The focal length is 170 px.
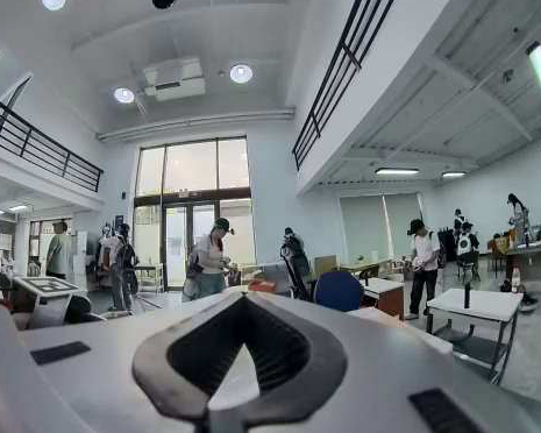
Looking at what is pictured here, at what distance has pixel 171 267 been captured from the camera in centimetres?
411.0

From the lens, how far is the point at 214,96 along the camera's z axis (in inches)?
166.82

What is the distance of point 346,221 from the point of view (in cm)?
462.0

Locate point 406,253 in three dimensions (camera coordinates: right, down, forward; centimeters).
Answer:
(414.0, 114.6, 470.7)

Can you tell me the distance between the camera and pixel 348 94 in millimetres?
1803

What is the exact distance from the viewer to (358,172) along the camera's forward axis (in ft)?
13.029

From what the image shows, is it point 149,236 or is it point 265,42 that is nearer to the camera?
point 265,42

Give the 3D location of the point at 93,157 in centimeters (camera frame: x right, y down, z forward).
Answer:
(-511.7, -166.2, 344.2)

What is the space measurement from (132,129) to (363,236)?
7212mm

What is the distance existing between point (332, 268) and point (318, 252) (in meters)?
0.541

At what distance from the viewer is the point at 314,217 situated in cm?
449.1

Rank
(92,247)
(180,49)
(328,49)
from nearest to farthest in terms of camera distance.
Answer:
(328,49), (180,49), (92,247)

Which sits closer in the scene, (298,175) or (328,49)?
(328,49)

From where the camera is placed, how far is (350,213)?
4.679 meters

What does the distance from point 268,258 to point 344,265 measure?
1843 millimetres

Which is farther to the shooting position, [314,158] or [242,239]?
[242,239]

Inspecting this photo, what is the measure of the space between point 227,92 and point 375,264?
5796 mm

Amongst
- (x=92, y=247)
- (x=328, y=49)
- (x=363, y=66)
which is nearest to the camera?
(x=363, y=66)

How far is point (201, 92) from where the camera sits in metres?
3.653

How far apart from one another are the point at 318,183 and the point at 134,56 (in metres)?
5.631

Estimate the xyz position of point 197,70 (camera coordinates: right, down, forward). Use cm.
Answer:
(-161.7, -338.6, 305.7)

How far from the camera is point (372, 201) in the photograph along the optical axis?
4842mm

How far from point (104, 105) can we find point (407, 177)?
945.7 centimetres
